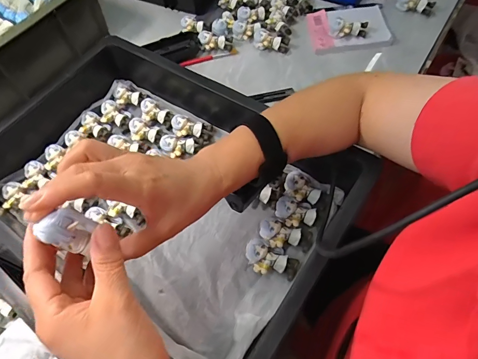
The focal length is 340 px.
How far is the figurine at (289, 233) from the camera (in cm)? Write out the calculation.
Endpoints: (259, 229), (312, 244)
Real size: about 6.7 cm
Size in the image = sqrt((312 - 259)^2 + (244 - 229)^2) = 55 px
Distance from the camera = focal length * real size / size in the image = 340 * 6.7 / 55 = 41.4 cm
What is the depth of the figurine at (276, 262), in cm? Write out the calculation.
Endpoints: (245, 248), (294, 276)
Real size: about 6.8 cm
Size in the image = sqrt((294 - 245)^2 + (276 - 248)^2) = 56 px
Distance from the camera = focal length * real size / size in the image = 340 * 6.8 / 56 = 41.3 cm
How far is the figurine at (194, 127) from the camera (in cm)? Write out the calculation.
Endpoints: (170, 122), (212, 136)
Real size: about 6.7 cm
Size in the image = sqrt((212 - 170)^2 + (136 - 122)^2) = 44 px
Distance from the camera = focal length * real size / size in the image = 340 * 6.7 / 44 = 51.8 cm
